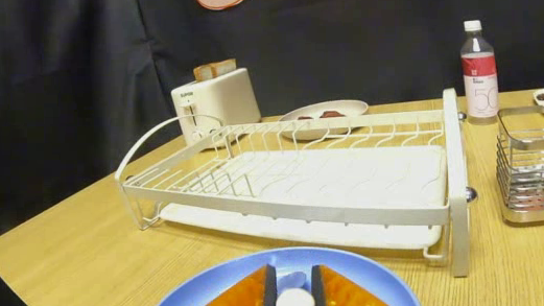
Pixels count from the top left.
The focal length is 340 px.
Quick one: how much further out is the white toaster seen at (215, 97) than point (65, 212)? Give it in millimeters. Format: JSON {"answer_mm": 138}
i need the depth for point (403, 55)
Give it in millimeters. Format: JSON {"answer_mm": 750}
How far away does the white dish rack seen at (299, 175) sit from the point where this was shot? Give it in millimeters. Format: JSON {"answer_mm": 466}
